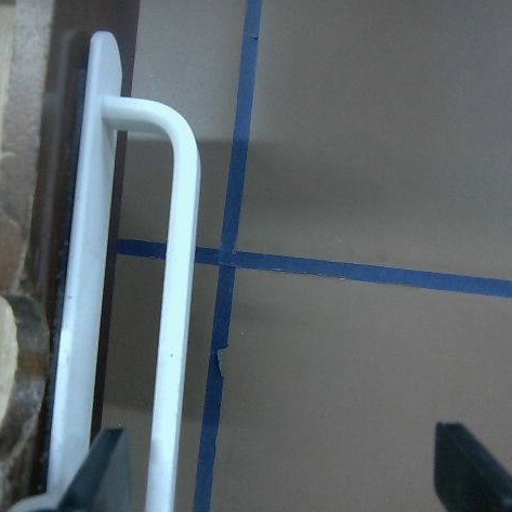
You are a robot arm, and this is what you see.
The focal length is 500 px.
In the end effector frame, what up/down move lines me up with the handle at (175, 316)? Give it in mm.

42 up

What depth does the camera see the handle at (175, 316) at? Give it in mm.

144

Does reaching the handle at (175, 316) mean moving the hand left or right?

left

